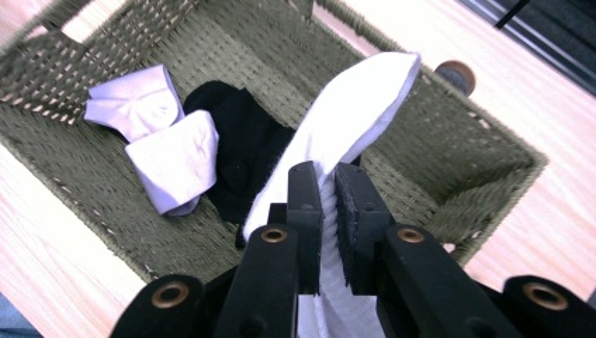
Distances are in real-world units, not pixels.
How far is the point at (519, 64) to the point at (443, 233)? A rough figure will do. 239 mm
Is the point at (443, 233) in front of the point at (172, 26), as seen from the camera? Yes
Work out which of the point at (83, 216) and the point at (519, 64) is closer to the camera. The point at (83, 216)
